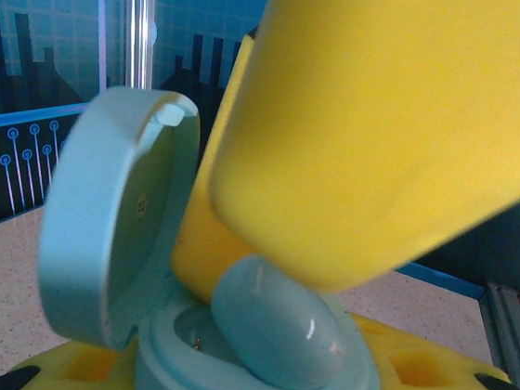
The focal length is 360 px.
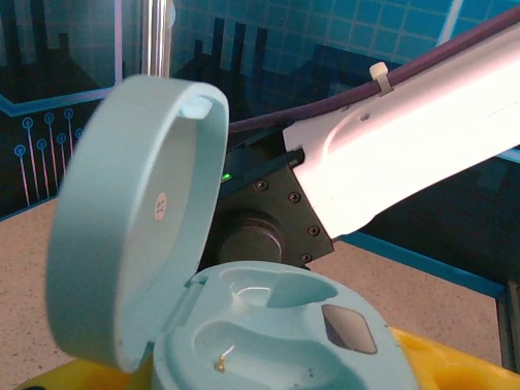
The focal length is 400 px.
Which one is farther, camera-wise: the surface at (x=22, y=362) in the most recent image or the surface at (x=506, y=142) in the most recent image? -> the surface at (x=22, y=362) in the most recent image
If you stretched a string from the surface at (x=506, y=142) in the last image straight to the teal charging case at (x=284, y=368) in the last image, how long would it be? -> about 17.6 centimetres
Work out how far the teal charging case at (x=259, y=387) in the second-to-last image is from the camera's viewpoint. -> about 4.5 centimetres
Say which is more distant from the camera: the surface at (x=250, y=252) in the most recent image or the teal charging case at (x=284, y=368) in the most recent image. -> the surface at (x=250, y=252) in the most recent image
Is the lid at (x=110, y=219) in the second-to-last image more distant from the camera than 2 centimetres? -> yep
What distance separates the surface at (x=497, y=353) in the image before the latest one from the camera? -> about 46.1 centimetres
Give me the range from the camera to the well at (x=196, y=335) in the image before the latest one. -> about 5.3 centimetres
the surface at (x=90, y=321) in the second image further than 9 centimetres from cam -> nope
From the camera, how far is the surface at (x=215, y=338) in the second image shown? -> about 7.4 centimetres
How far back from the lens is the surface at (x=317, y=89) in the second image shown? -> about 68.4 centimetres
